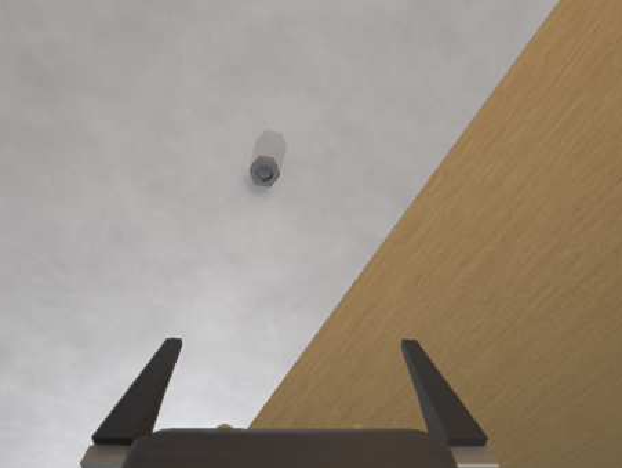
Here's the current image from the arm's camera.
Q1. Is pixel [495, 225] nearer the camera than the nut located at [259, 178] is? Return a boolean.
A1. false

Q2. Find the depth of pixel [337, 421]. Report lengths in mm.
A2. Estimated at 1813mm.

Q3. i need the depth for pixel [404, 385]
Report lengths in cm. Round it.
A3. I'd estimate 173cm.

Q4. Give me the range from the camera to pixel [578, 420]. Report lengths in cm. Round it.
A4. About 201cm.

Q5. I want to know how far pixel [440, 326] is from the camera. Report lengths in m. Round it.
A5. That's 1.57m.

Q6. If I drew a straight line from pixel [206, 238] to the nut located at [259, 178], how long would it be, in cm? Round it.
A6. Roughly 9cm in a straight line.

